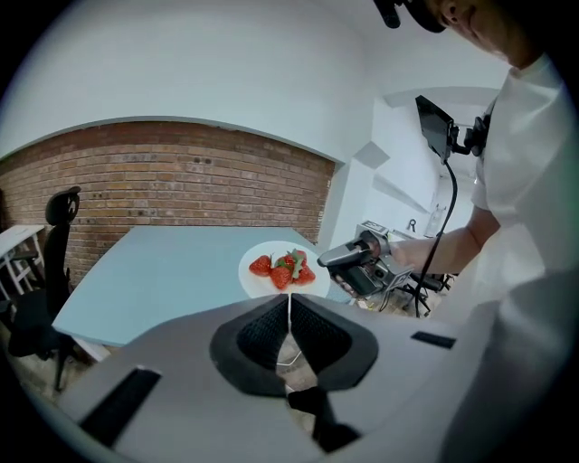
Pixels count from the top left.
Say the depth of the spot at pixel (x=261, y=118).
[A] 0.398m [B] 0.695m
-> [B] 0.695m
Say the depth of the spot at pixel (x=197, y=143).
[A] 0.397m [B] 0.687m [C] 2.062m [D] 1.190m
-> [B] 0.687m
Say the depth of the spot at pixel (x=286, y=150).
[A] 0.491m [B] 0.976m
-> [B] 0.976m
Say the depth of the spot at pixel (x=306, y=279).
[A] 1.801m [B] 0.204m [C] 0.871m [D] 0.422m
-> [B] 0.204m
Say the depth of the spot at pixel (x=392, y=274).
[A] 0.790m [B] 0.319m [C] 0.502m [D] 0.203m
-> [D] 0.203m
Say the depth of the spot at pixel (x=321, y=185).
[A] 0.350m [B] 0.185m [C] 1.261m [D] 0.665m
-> [C] 1.261m
